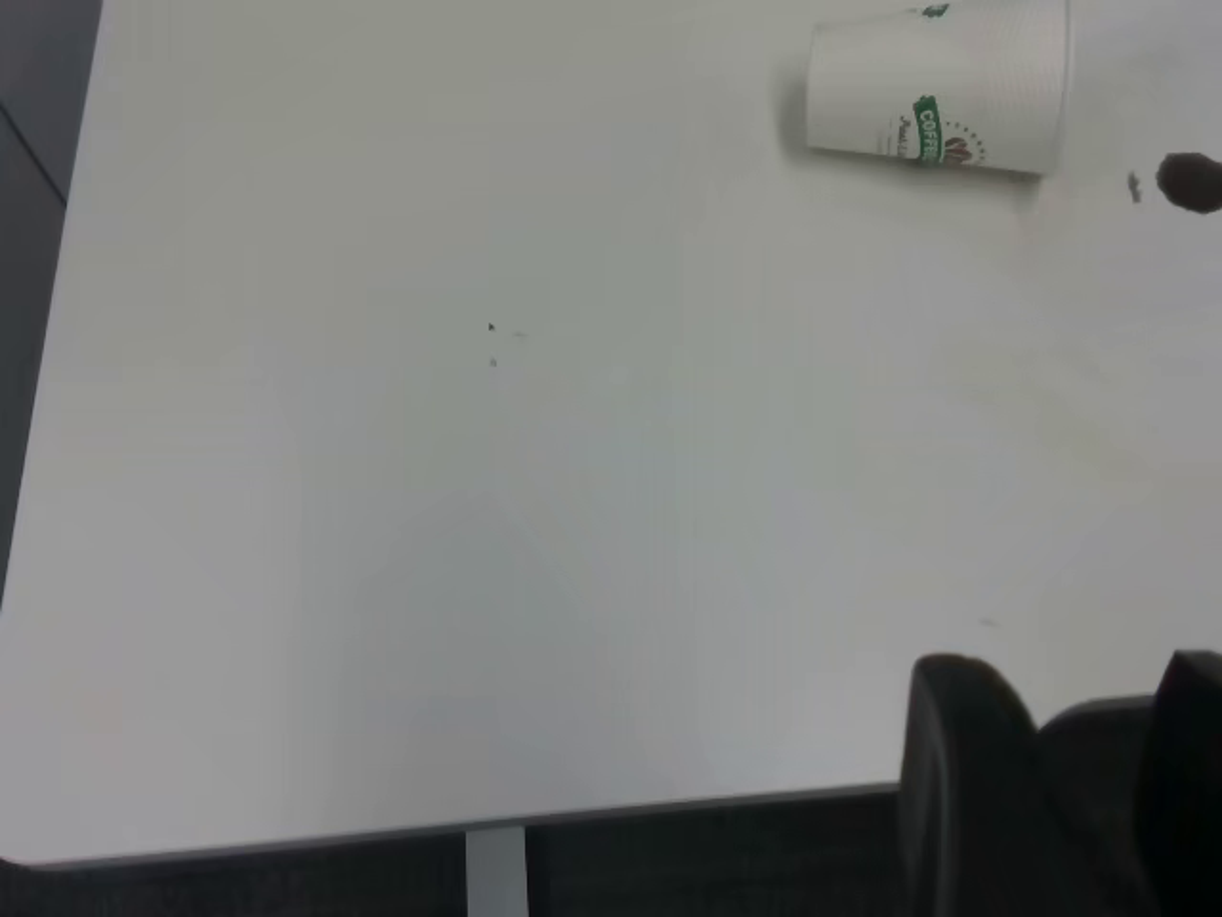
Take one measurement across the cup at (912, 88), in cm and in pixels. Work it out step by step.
Real span: about 12.2 cm
Edge pixels: (804, 88), (1068, 88)
Apparent span = 1068 - 804 = 264 px
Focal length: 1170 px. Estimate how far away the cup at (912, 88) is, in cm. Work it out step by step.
Distance from the camera = focal length * real span / apparent span = 1170 * 12.2 / 264 = 54.1 cm
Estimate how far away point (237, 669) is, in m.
0.50
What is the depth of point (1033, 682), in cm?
47.9
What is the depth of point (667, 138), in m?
0.62
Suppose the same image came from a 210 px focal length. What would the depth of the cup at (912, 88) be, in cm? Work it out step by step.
Distance from the camera = focal length * real span / apparent span = 210 * 12.2 / 264 = 9.7 cm
